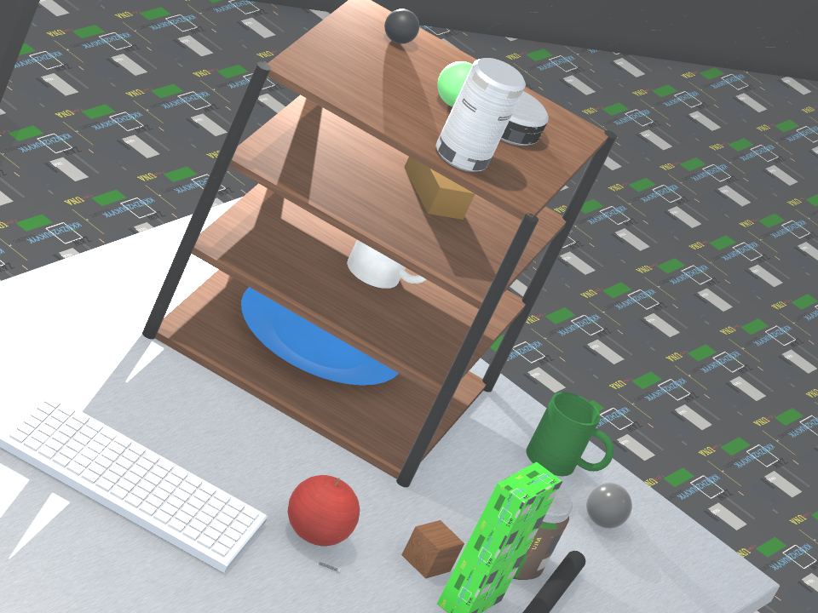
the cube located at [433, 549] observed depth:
410 cm
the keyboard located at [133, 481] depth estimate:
401 cm
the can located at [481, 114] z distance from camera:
406 cm
